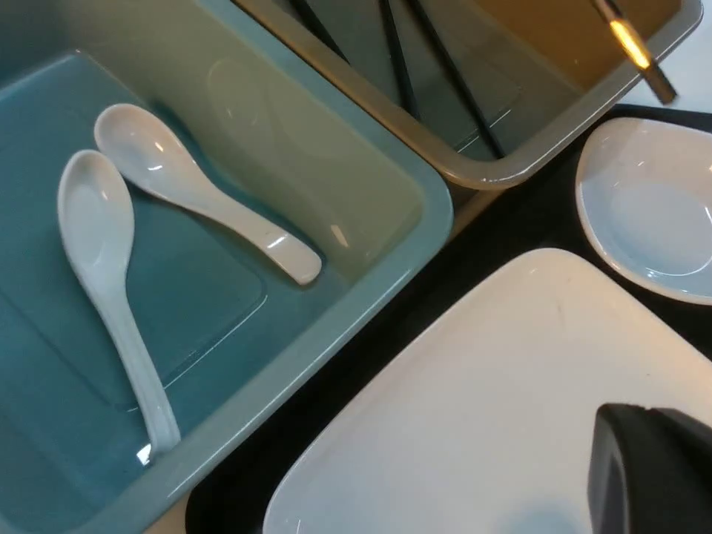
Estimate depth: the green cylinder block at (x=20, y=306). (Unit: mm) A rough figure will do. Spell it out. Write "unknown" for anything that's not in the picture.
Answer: unknown
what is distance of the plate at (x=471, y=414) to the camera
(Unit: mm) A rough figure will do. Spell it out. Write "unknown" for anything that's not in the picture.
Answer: Three hundred thirty-two millimetres.
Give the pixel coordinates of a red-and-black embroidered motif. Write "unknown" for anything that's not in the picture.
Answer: unknown
